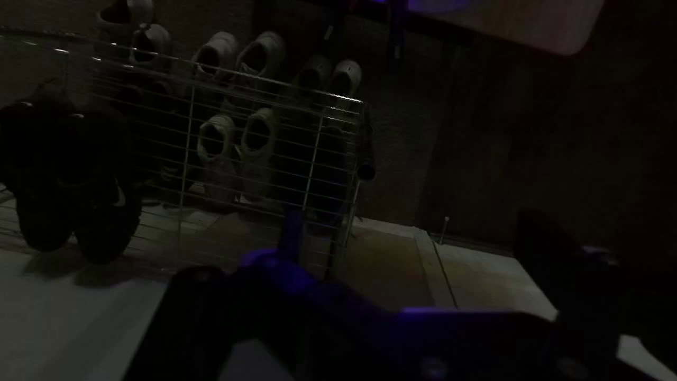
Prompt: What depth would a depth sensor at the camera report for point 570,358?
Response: About 0.07 meters.

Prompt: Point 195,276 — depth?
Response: About 0.11 meters.

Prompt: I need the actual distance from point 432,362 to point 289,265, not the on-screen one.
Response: About 0.06 meters.

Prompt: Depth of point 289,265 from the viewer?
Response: About 0.12 meters.

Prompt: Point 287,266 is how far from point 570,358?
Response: About 0.08 meters.

